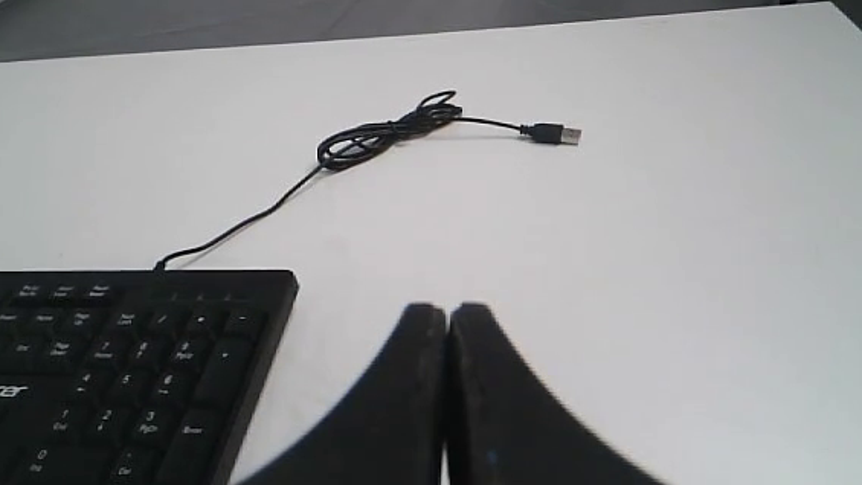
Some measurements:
Query: What's the remaining forward stroke to the keyboard located at (104,388)?
Options: 29.7 centimetres | 17.5 centimetres | 10.3 centimetres | 6.1 centimetres
Result: 17.5 centimetres
Query: Could you work out how far sideways the hand needs to shift to line up with the keyboard located at (104,388)?
Options: left by 14.2 centimetres | right by 14.2 centimetres
Result: left by 14.2 centimetres
